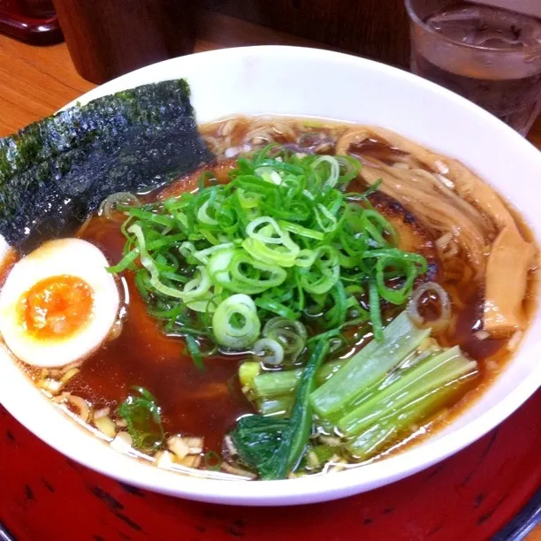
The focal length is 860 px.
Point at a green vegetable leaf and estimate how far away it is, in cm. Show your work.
Pixel: (280, 434)
Edge pixels: (257, 469), (328, 344)
Apparent span = √((328 - 257)² + (469 - 344)²) = 144 px
Physical span ≈ 4.6 cm
Depth = focal length · physical span / apparent span = 860 · 4.6 / 144 = 27.5 cm
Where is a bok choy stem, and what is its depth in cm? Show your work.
Pixel: (368, 367)
Edge pixels: (316, 411), (415, 326)
Apparent span = √((415 - 316)² + (411 - 326)²) = 130 px
Physical span ≈ 4.4 cm
Depth = focal length · physical span / apparent span = 860 · 4.4 / 130 = 29.1 cm
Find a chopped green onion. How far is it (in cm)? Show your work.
Pixel: (236, 323)
Edge pixels: (233, 349), (239, 293)
Apparent span = √((239 - 233)² + (349 - 293)²) = 56 px
Physical span ≈ 1.9 cm
Depth = focal length · physical span / apparent span = 860 · 1.9 / 56 = 29.2 cm
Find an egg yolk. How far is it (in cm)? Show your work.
Pixel: (57, 307)
Edge pixels: (21, 321), (93, 293)
Apparent span = √((93 - 21)² + (321 - 293)²) = 77 px
Physical span ≈ 2.8 cm
Depth = focal length · physical span / apparent span = 860 · 2.8 / 77 = 31.3 cm
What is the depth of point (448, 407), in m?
0.28
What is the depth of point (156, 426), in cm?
28.8
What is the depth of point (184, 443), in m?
0.28
